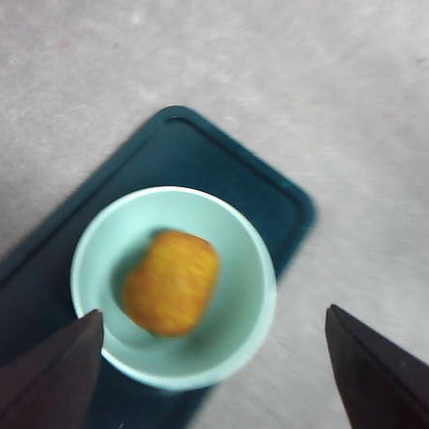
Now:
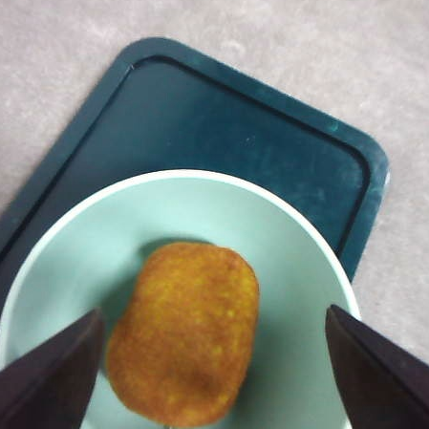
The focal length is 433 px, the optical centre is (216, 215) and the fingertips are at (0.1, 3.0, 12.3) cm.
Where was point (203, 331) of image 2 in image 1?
[184, 279]
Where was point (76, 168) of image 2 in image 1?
[120, 177]
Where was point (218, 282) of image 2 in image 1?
[196, 255]
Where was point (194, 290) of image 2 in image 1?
[182, 257]
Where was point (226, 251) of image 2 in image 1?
[202, 240]
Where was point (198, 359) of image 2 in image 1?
[179, 294]
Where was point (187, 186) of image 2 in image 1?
[187, 198]
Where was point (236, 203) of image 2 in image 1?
[214, 212]
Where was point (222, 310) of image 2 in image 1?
[196, 271]
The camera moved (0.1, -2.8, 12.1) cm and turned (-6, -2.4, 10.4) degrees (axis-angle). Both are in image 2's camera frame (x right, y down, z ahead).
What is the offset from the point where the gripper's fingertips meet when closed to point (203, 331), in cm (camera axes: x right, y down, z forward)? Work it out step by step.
Match in image 1: (184, 279)
Lens distortion: small
Corrected for the turn = (184, 279) rotated by (6, 2.4, -10.4) degrees = (210, 236)
Parallax in y = 236 − 331 = -95 px
Pixels from centre = 236 − 215 = 21 px
Depth = (focal length × move down − pixels from centre × move ahead) / parallax = (433 × (-2.8) − 21 × 12.1) / (-95) = (-1212.4 − 254.1) / (-95) = -1466.5 / (-95) = 15.4 cm
Right of the camera = (x − centre x) × depth / focal length = (203 − 216) × 15.4 / 433 = -0.5 cm
Down from the camera = (y − centre y) × depth / focal length = (331 − 215) × 15.4 / 433 = 4.1 cm
From the fingertips = (right, down, depth) − fingertips = (-0.5, 4.1, 15.4) − (0.1, 3.0, 12.3) = (-0.6, 1.1, 3.1) cm
Between the fingers? no
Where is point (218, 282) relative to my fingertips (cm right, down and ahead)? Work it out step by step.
Match in image 1: (196, 255)
Lens distortion: small
Corrected for the turn = (196, 255) rotated by (6, 2.4, -10.4) degrees = (218, 211)
Parallax in y = 211 − 282 = -71 px
Pixels from centre = 211 − 215 = -4 px
Depth = (focal length × move down − pixels from centre × move ahead) / parallax = (433 × (-2.8) − (-4) × 12.1) / (-71) = (-1212.4 − (-48.4)) / (-71) = -1164 / (-71) = 16.4 cm
Right of the camera = (x − centre x) × depth / focal length = (218 − 216) × 16.4 / 433 = 0.1 cm
Down from the camera = (y − centre y) × depth / focal length = (282 − 215) × 16.4 / 433 = 2.5 cm
From the fingertips = (right, down, depth) − fingertips = (0.1, 2.5, 16.4) − (0.1, 3.0, 12.3) = (0.0, -0.5, 4.1) cm
Between the fingers? no
